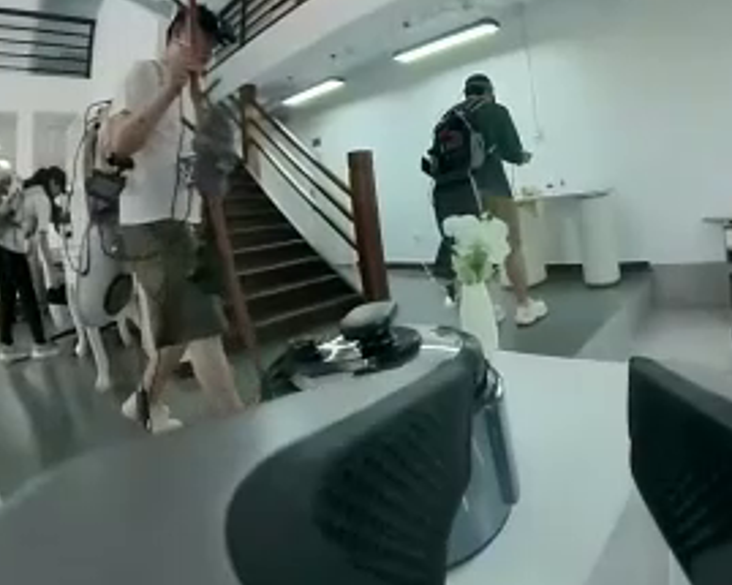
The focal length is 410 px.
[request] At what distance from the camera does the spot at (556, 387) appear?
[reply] ~0.77 m
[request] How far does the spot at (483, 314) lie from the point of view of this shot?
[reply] ~0.85 m
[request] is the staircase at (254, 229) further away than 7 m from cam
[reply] no
